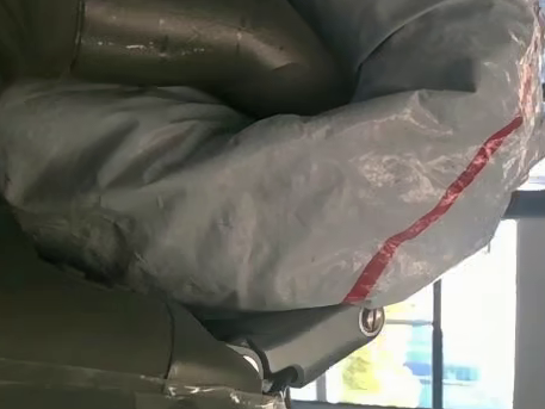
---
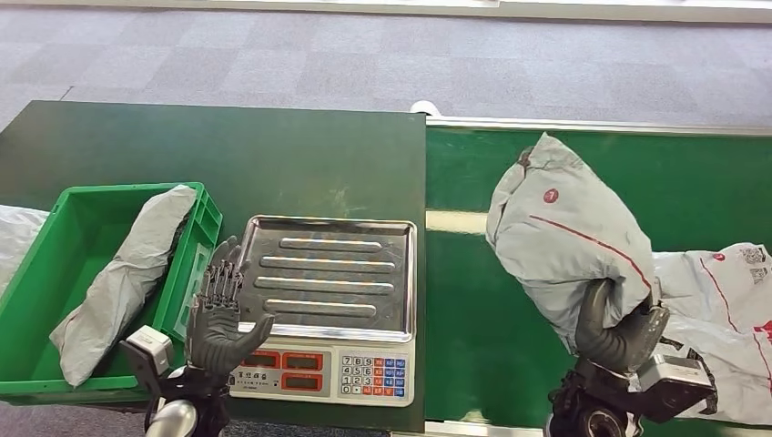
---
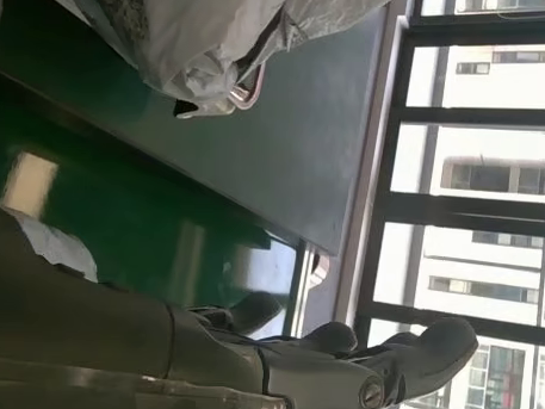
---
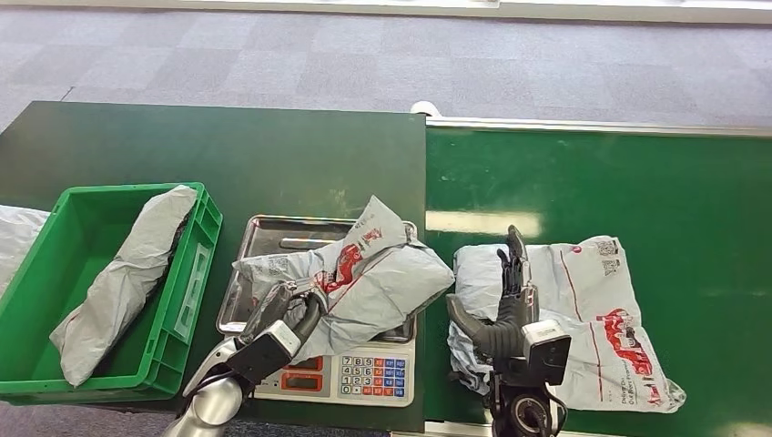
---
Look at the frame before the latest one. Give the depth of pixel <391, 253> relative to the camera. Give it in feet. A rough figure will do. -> Approx. 9 feet.
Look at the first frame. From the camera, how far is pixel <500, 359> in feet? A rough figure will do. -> Approx. 8 feet.
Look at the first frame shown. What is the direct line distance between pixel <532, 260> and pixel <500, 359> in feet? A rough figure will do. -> Approx. 2 feet.
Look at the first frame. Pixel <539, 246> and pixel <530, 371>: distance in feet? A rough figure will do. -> Approx. 2 feet.
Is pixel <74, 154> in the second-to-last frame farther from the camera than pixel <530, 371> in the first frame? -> No.
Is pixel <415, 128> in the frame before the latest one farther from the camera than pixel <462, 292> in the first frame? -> Yes.
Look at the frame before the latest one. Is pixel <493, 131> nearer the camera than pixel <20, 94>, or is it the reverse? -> Pixel <20, 94>.
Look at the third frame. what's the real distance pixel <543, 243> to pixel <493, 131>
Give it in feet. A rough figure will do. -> Approx. 2 feet.
